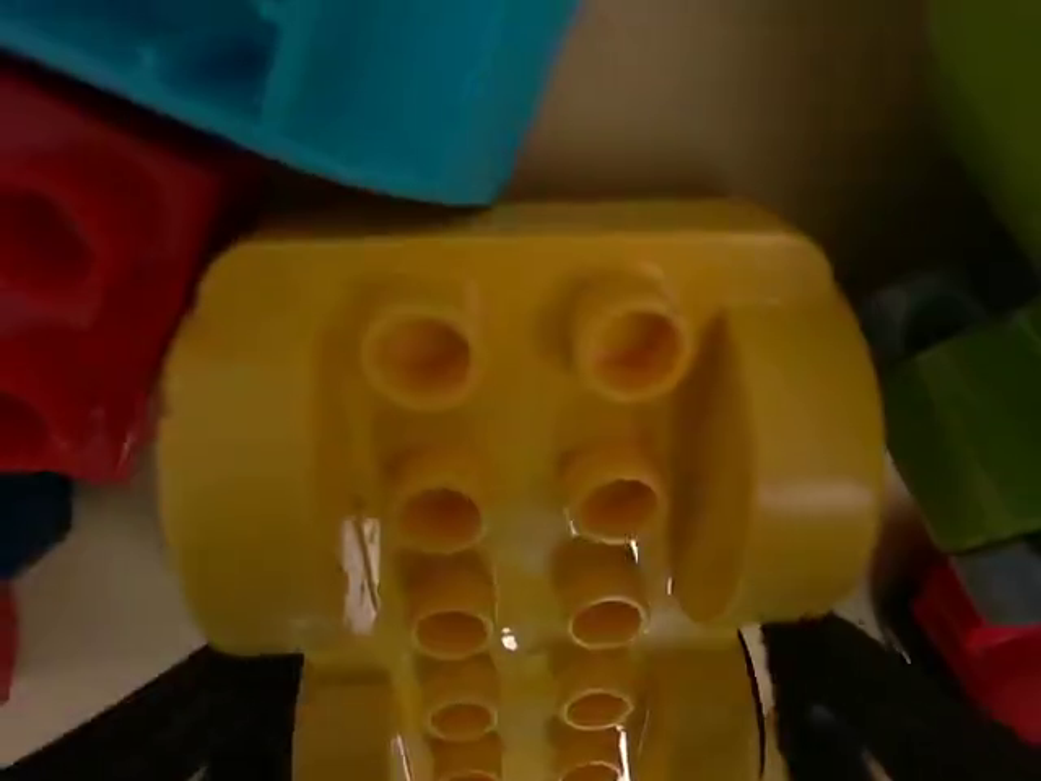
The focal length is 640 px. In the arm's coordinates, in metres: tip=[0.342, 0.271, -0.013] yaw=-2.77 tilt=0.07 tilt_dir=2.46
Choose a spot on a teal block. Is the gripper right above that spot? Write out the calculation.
Teal block: at (425, 83)
Going straight down, the gripper lands at: (537, 627)
Gap right in the image: about -0.008 m
Gap up in the image: about 0.074 m
Image right, in the arm's axes = (cos(yaw), sin(yaw)) = (cos(-2.77), sin(-2.77)) = (-0.932, -0.363)
Image up, in the arm's axes = (-sin(yaw), cos(yaw)) = (0.363, -0.932)
Move = gap right * image right + gap up * image up = -0.008 * (-0.932, -0.363) + 0.074 * (0.363, -0.932) = (0.034, -0.066) m
New position = tip + move = (0.342, 0.271) + (0.034, -0.066) = (0.376, 0.205) m
Distance to move = sqrt(0.034^2 + (-0.066)^2) = 0.074 m
Lined up (within 0.02 m)? 0.074 >= 0.02, so no
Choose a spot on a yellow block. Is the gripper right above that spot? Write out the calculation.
Yellow block: at (521, 326)
Going straight down, the gripper lands at: (537, 627)
Gap right in the image: about -0.001 m
Gap up in the image: about 0.054 m
Image right, in the arm's axes = (cos(yaw), sin(yaw)) = (cos(-2.77), sin(-2.77)) = (-0.932, -0.363)
Image up, in the arm's axes = (-sin(yaw), cos(yaw)) = (0.363, -0.932)
Move = gap right * image right + gap up * image up = -0.001 * (-0.932, -0.363) + 0.054 * (0.363, -0.932) = (0.021, -0.050) m
New position = tip + move = (0.342, 0.271) + (0.021, -0.050) = (0.363, 0.221) m
Distance to move = sqrt(0.021^2 + (-0.050)^2) = 0.054 m
Lined up (within 0.02 m)? 0.054 >= 0.02, so no
